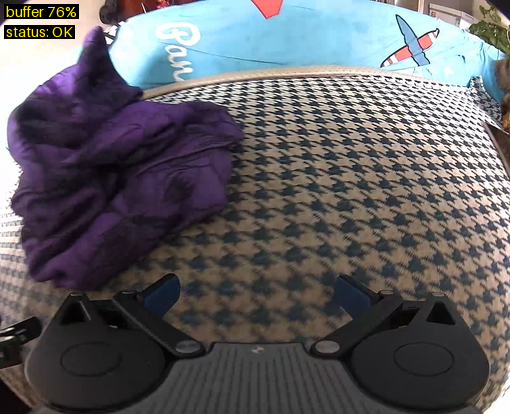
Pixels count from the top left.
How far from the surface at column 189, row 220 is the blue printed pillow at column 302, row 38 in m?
0.393 metres.
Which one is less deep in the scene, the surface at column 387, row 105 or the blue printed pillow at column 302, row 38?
The surface at column 387, row 105.
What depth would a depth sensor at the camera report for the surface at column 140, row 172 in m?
0.182 metres.
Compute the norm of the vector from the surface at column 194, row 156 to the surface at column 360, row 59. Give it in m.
0.400 metres.
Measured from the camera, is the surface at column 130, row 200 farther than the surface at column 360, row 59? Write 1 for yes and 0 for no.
0
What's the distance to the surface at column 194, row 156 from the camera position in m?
0.190 metres.
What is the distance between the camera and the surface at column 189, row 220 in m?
0.189 metres.
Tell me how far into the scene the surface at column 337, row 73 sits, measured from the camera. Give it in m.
0.349 metres.
